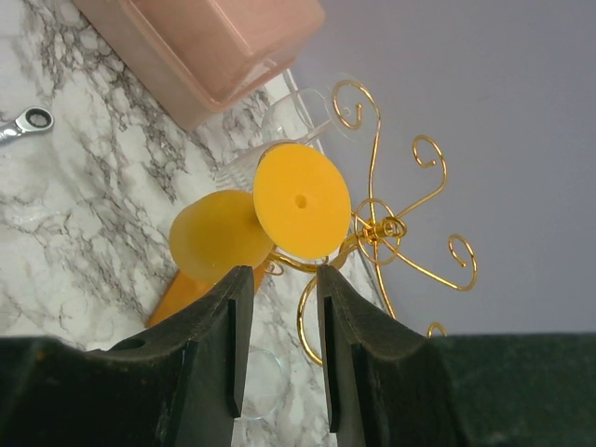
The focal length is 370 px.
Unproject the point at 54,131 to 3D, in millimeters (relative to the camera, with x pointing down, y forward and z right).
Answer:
(-120, 462, -315)

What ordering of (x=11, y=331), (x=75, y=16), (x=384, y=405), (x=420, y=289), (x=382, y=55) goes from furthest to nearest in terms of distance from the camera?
1. (x=420, y=289)
2. (x=382, y=55)
3. (x=75, y=16)
4. (x=11, y=331)
5. (x=384, y=405)

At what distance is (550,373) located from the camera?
3.1cm

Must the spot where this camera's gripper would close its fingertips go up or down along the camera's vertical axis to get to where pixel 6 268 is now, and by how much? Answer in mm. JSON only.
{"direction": "down", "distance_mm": 29}

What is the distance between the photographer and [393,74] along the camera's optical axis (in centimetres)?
60.4

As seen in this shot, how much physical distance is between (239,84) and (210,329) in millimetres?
433

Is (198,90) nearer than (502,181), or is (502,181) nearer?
(198,90)

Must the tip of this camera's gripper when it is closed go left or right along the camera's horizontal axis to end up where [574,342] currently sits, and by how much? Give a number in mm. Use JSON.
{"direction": "right", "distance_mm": 31}

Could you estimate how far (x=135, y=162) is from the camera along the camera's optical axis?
51.8 cm

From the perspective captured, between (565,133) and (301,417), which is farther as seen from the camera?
(301,417)

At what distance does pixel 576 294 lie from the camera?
0.53 metres

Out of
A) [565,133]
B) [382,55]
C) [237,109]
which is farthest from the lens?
[237,109]

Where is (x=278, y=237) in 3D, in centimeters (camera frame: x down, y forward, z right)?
(0.7, 21.8, -1.3)

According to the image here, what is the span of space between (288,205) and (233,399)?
143mm

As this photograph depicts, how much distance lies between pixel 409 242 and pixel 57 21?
2.161ft

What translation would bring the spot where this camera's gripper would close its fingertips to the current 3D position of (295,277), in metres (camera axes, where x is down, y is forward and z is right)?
(0.071, 0.498, -0.002)

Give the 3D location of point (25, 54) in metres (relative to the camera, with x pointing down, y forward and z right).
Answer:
(-0.218, 0.462, -0.351)

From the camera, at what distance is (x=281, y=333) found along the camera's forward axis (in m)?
0.60

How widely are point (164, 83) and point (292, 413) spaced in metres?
0.54

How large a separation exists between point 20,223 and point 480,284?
678 mm

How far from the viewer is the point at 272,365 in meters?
0.58

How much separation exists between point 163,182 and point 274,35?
257mm

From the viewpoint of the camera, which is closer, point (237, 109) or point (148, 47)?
point (148, 47)

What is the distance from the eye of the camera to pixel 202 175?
57.9cm

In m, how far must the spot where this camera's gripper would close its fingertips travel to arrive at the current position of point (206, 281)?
0.20

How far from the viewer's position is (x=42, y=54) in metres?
0.47

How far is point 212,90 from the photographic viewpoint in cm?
47.1
